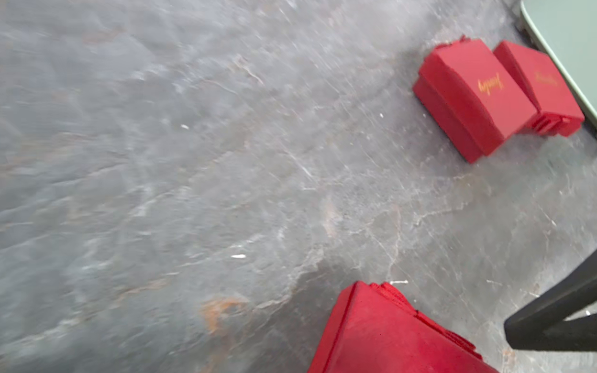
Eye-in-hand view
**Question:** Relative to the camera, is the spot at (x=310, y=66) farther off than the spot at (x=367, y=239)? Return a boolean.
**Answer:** true

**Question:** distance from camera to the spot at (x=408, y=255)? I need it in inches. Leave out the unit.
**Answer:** 7.5

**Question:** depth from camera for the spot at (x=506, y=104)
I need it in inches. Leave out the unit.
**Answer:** 9.6

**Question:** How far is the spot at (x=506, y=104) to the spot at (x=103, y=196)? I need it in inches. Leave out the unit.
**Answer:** 10.9

